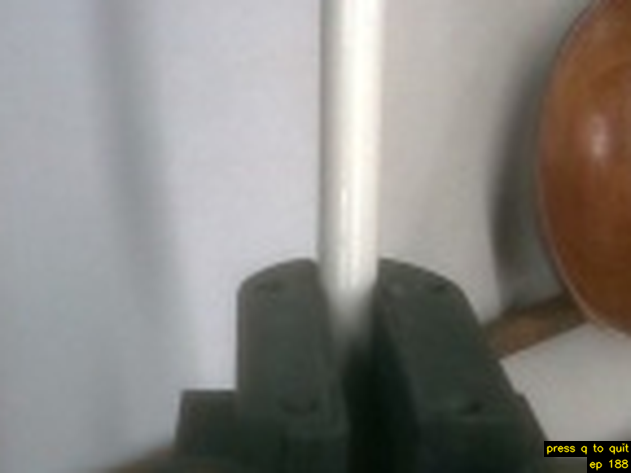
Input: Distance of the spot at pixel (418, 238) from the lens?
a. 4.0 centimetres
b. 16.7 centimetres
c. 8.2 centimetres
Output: b.
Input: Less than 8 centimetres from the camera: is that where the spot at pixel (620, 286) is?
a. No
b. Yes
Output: a.
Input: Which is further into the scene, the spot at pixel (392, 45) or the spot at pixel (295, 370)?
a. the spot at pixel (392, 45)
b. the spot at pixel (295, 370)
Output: a.
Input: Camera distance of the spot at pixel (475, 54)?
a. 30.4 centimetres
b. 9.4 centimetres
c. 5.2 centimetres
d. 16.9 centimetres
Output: d.
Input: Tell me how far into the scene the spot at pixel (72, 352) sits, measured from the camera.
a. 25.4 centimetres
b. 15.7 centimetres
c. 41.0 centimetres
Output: b.
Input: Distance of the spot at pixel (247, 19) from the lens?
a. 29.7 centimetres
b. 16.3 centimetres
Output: b.
